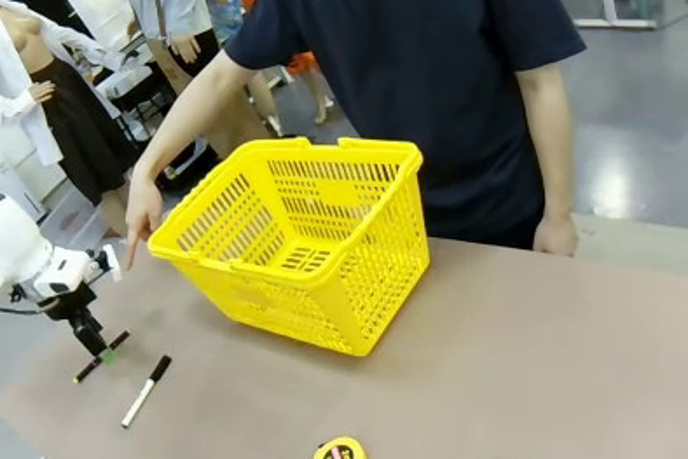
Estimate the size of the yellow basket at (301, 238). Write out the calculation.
Actual size ≈ 38.9 cm
Edge pixels: (151, 247), (426, 247)
Apparent size = 426 - 151 = 275 px
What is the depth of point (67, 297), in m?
0.921
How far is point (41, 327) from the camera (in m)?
3.071
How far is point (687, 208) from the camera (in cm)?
202.5
